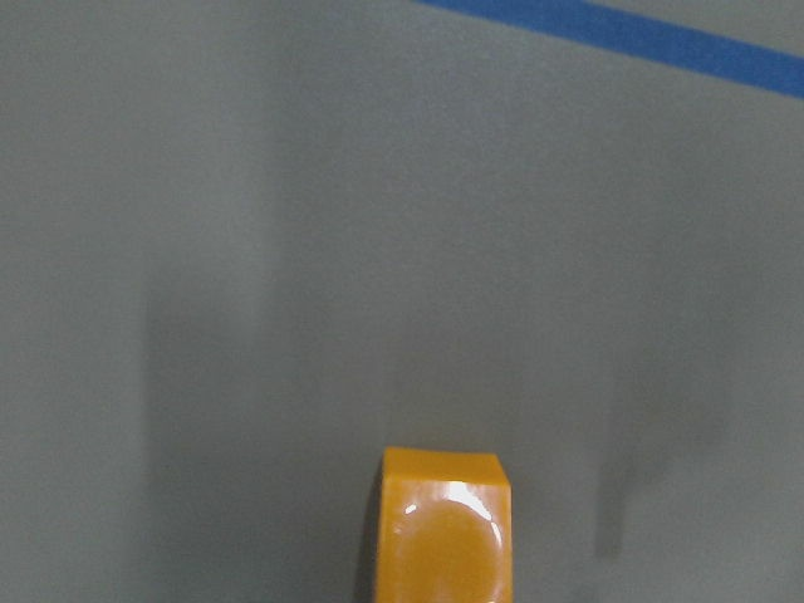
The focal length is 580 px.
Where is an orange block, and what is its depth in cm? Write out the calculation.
Position in the image: (445, 511)
Endpoints: (380, 525), (510, 525)
Size in the image = 510 - 380 = 130 px
True size ~ 3.1 cm
Depth = focal length * true size / size in the image = 580 * 3.1 / 130 = 13.8 cm
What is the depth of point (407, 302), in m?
0.15
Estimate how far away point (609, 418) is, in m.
0.16
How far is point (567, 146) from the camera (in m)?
0.15
